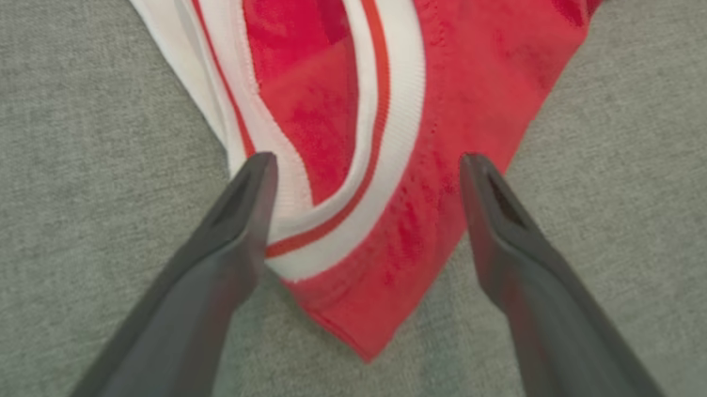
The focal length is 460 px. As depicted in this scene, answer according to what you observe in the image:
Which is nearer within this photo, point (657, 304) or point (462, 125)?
point (462, 125)

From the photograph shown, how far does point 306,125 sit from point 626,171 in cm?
10.9

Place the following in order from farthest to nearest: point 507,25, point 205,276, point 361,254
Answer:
point 507,25 > point 361,254 > point 205,276

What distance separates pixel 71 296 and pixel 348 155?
0.076 m

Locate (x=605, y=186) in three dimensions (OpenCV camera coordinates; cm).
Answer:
(8.2, -0.4, 14.9)

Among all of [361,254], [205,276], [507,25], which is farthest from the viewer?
[507,25]

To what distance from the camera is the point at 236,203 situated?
8.9 centimetres

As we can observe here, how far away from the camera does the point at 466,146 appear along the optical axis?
12.1 centimetres

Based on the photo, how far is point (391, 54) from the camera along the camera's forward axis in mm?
109

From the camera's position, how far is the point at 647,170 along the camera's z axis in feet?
0.506

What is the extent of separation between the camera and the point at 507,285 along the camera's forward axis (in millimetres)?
82

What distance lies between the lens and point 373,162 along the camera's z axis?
10.8 centimetres

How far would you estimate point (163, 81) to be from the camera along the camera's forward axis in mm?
131

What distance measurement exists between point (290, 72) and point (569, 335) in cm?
9.6

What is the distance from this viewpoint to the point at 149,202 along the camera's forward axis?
121 millimetres

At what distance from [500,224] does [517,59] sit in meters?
0.071

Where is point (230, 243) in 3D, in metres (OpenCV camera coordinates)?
(-0.021, 0.007, 0.079)

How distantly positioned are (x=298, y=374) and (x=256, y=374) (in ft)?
0.034

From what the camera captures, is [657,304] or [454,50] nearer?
[454,50]

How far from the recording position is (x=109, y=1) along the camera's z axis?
13.5cm

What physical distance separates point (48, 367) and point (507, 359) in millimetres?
115

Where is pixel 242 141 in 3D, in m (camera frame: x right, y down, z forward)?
(-0.030, -0.016, 0.122)

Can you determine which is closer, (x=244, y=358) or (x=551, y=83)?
(x=244, y=358)
